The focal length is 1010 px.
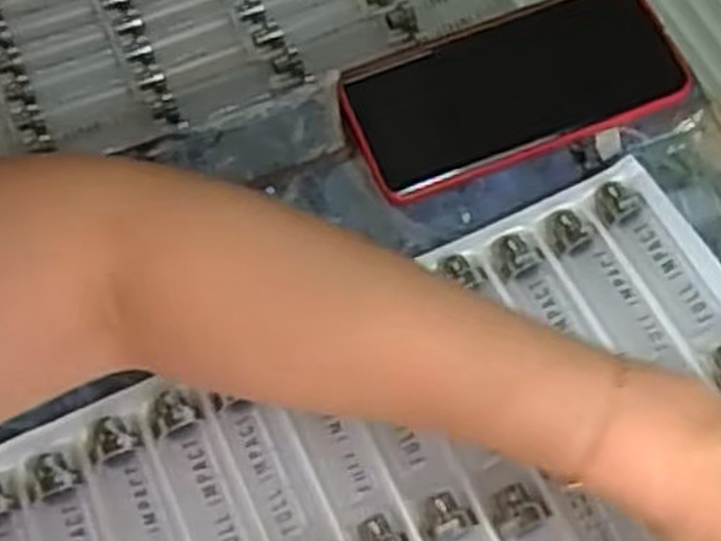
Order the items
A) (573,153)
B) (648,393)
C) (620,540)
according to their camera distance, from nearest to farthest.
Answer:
1. (648,393)
2. (620,540)
3. (573,153)

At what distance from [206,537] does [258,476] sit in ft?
0.098

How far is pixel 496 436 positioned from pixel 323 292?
0.065 meters

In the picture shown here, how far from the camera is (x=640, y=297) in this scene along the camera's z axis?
16.77 inches

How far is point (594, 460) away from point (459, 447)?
129 mm

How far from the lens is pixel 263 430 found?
0.410 metres

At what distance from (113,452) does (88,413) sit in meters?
0.028

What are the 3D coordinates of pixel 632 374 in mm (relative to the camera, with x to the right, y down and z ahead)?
(80, 30, 291)

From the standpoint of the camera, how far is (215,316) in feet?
0.986

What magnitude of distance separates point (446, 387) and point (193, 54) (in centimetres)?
49.7

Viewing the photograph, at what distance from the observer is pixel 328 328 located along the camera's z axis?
0.962ft

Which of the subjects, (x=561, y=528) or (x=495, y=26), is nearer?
(x=561, y=528)

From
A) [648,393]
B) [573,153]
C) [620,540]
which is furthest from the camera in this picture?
[573,153]

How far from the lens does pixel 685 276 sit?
16.79 inches

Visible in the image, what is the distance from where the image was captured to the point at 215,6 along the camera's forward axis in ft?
2.492

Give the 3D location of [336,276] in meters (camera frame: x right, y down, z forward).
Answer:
(-0.006, 0.002, 0.294)

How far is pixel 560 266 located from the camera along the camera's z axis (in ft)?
1.437

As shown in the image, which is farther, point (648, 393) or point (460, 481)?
point (460, 481)

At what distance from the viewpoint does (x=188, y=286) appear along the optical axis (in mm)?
300

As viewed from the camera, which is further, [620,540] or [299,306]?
[620,540]

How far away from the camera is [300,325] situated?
29.4cm

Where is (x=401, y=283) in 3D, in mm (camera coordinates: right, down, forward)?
(13, 4, 298)

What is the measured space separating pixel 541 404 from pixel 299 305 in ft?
0.246
